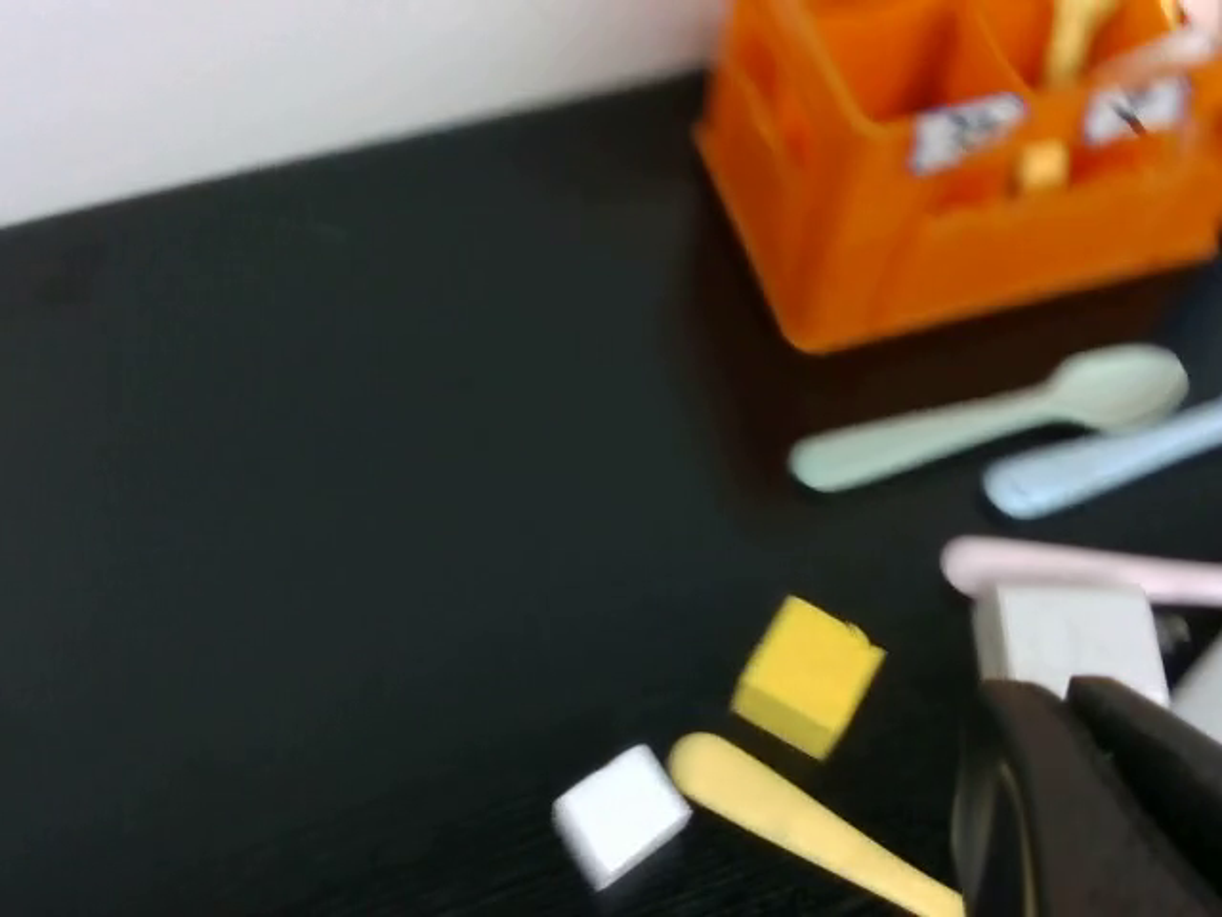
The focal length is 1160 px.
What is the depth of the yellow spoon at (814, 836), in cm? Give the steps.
Actual span ~ 1.8 cm
Endpoints: (802, 858), (830, 810)
Span in pixels = sqrt((830 - 802)**2 + (858 - 810)**2) = 56 px
Depth = focal length * actual span / span in pixels = 1160 * 1.8 / 56 = 37.3 cm
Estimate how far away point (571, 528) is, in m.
0.431
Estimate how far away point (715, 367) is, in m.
0.475
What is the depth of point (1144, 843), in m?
0.081
